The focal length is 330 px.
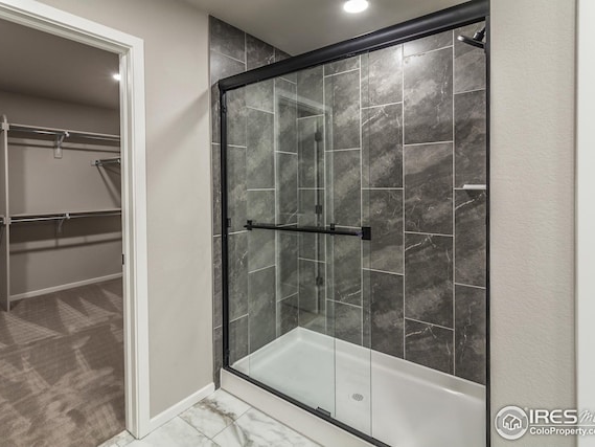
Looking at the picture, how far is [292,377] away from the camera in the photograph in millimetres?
2082

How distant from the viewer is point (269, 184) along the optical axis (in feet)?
7.09

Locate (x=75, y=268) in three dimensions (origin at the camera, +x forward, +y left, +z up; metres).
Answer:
(4.63, 3.13, -0.63)

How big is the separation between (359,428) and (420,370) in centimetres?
82

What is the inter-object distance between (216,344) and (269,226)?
35.0 inches

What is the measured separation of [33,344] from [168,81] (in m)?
2.65

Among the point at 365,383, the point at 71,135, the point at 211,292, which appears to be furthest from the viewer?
the point at 71,135

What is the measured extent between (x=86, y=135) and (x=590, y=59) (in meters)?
5.01

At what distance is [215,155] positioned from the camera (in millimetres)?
2228

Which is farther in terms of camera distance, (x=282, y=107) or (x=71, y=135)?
(x=71, y=135)

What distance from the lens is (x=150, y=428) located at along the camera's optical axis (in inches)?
73.6

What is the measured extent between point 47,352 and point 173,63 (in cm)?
258

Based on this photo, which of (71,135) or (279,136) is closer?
(279,136)

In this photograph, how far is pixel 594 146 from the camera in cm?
81

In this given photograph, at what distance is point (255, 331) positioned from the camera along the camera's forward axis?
2.32 meters

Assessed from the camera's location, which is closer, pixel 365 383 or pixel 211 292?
pixel 365 383

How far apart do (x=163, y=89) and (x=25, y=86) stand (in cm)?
299

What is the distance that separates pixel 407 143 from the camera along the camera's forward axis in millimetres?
2303

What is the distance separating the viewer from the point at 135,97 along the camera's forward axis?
1.75 meters

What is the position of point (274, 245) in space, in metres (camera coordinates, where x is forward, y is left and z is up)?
(2.22, 0.15, -0.15)

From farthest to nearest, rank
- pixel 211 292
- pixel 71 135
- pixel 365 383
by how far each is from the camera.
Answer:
1. pixel 71 135
2. pixel 211 292
3. pixel 365 383

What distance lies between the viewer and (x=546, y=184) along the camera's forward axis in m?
0.90

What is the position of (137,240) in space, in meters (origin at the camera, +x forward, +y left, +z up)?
(1.79, 0.87, -0.09)
